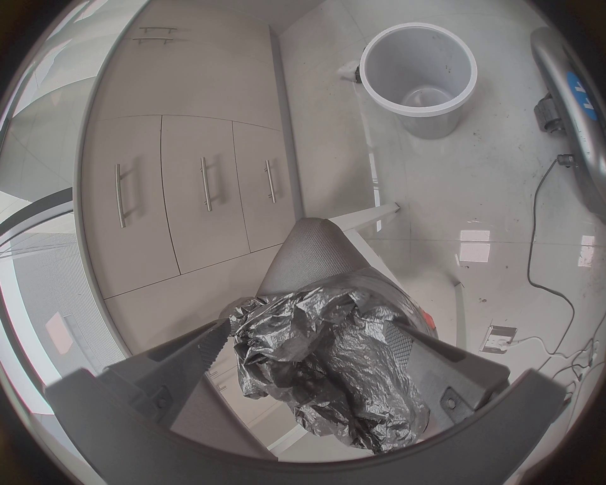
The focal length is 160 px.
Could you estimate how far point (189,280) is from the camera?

The camera is 38.3 cm from point (189,280).

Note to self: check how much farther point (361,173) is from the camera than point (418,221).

That's about 9.2 cm.

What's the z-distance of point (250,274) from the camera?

About 52.4 cm from the camera.

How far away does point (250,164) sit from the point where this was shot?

Depth: 50.6 cm.

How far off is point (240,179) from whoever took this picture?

The depth is 48.4 cm.

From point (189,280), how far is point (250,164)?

Around 40.9 cm, point to point.

